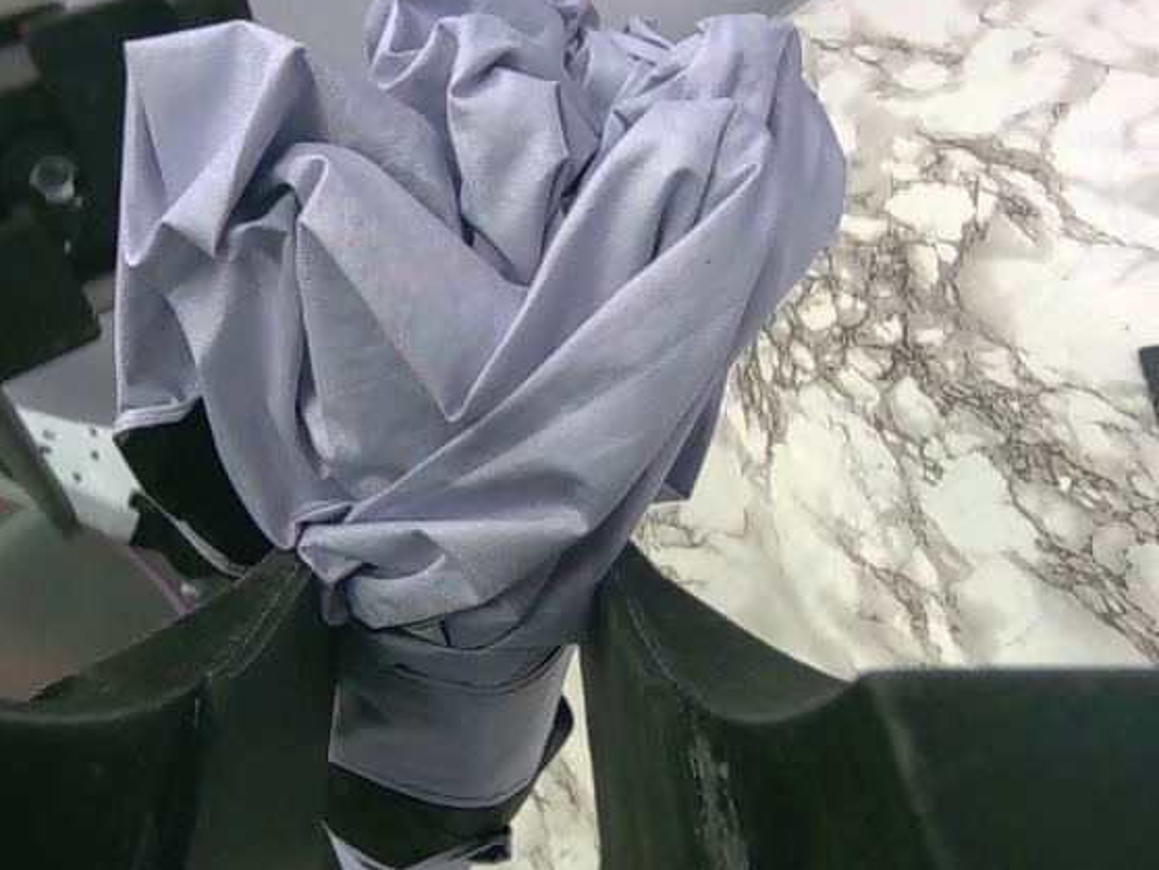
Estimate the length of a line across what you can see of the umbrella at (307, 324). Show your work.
Real size ≈ 8.0 cm
Edge pixels: (119, 226), (649, 503)
Size in the image = √((649 − 119)² + (503 − 226)²) = 598 px
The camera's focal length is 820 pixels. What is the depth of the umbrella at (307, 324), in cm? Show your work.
Distance from the camera = focal length × real size ÷ size in the image = 820 × 8.0 ÷ 598 = 11.0 cm
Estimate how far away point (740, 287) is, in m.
0.10
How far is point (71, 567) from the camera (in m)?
0.83
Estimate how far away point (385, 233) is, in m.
0.10
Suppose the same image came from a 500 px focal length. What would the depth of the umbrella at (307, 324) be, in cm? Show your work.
Distance from the camera = focal length × real size ÷ size in the image = 500 × 8.0 ÷ 598 = 6.7 cm
